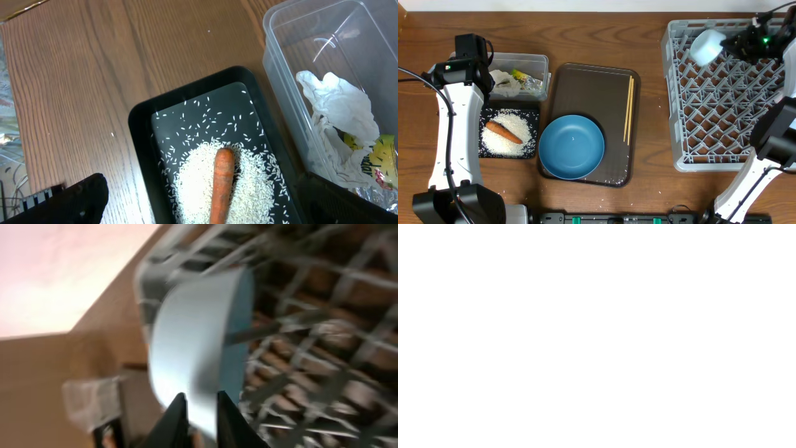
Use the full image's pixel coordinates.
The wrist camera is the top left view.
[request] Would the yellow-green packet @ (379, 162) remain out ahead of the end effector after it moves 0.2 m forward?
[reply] nope
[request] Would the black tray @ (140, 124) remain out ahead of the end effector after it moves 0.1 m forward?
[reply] yep
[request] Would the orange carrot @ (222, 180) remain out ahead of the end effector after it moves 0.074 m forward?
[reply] yep
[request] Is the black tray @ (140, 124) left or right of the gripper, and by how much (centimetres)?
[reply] left: 9.1
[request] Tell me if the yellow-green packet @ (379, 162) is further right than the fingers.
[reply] yep
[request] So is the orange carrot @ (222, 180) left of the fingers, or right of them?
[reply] right
